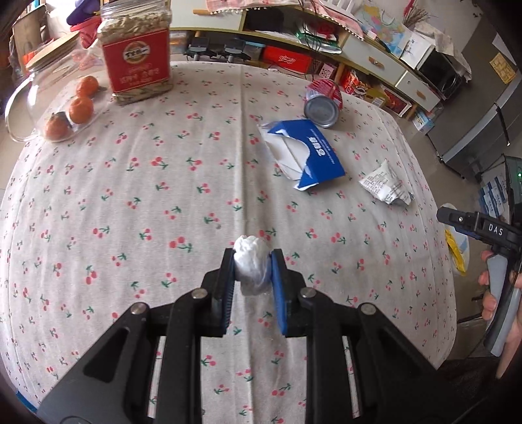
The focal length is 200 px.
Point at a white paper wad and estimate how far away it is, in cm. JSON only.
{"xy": [250, 261], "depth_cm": 10.9}
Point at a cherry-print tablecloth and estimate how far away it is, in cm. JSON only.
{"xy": [156, 202], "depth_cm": 16.8}
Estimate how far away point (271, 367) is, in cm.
12.8
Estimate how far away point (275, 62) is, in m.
0.942
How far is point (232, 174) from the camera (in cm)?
19.6
